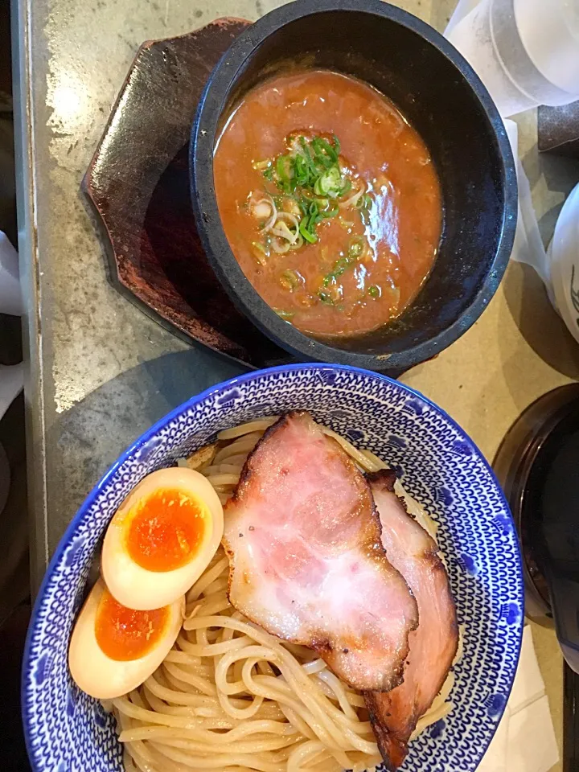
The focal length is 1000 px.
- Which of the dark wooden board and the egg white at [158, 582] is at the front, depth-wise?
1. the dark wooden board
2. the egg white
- 2.
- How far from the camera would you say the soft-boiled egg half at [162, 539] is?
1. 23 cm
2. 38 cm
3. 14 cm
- 2.
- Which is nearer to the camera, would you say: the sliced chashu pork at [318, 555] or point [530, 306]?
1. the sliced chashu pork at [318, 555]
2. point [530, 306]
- 1.
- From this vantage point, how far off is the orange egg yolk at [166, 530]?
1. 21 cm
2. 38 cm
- 2.
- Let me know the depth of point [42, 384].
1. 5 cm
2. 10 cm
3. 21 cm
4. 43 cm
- 4.
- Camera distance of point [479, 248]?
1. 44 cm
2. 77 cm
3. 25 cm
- 1.
